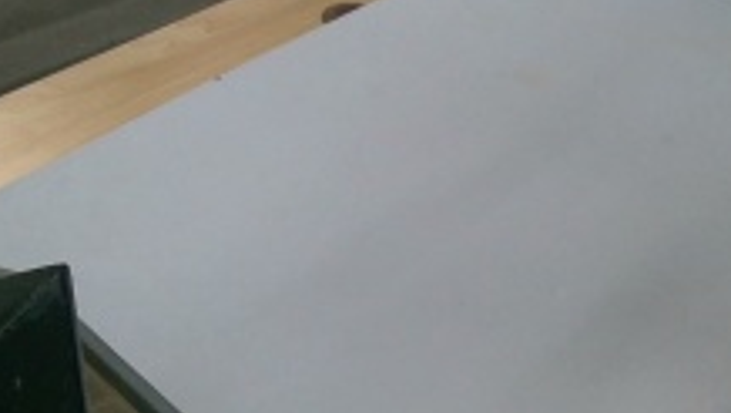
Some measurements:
which farther the spot at (x=239, y=230) or the spot at (x=454, y=381): the spot at (x=239, y=230)
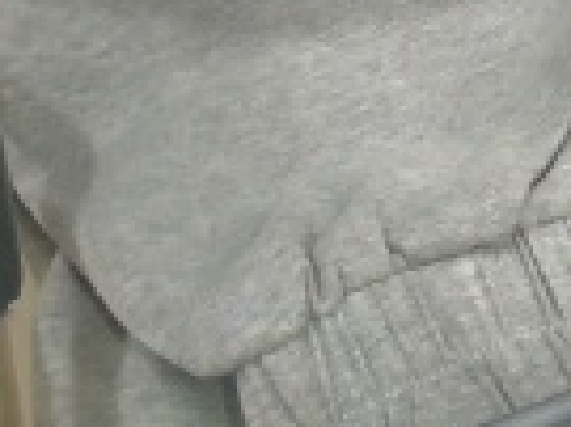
which farther the spot at (x=382, y=340) or the spot at (x=133, y=145): the spot at (x=133, y=145)
